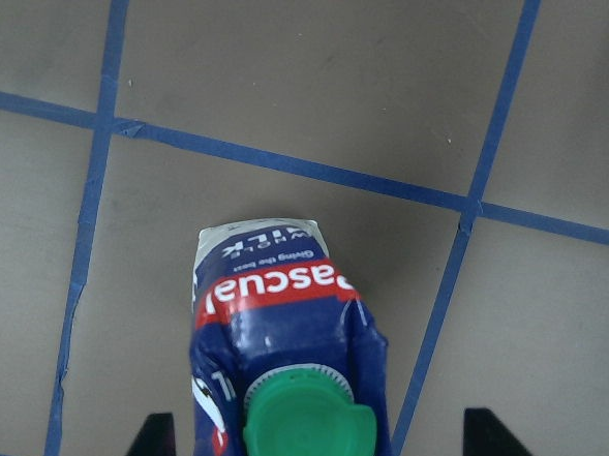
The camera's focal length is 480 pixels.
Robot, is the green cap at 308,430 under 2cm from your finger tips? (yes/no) no
